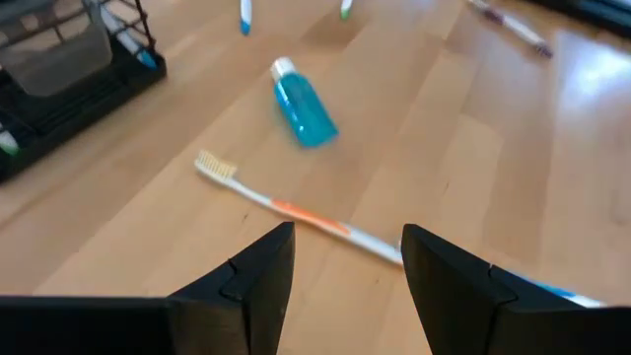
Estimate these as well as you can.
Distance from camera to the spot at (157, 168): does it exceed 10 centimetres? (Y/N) Y
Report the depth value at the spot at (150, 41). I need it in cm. The camera is 26.4 centimetres from the spot at (150, 41).
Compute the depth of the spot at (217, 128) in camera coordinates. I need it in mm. 268 millimetres or so.
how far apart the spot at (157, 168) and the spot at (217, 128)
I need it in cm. 5.8 centimetres
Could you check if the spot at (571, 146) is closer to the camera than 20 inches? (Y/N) Y
